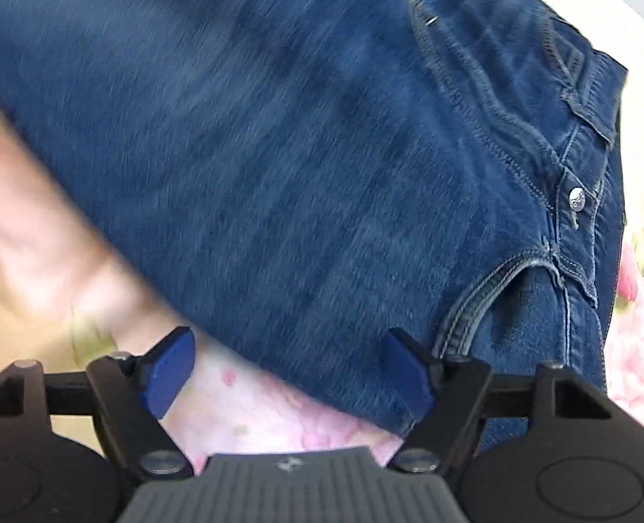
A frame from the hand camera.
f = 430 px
The dark blue denim pants located at (297, 106) appears at a camera distance of 18.8 centimeters.
Point (18, 76) appears at a camera distance of 15.2 centimeters.
The range from the camera to point (497, 83) is 25.0 centimeters.
Between point (18, 76) and the dark blue denim pants located at (297, 106), the distance is 13.7 centimeters.
